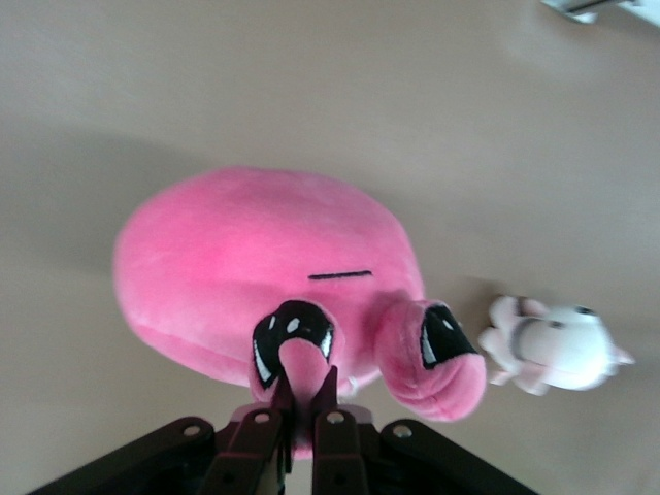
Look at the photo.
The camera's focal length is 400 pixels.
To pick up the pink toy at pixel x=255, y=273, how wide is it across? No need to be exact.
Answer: 16 centimetres
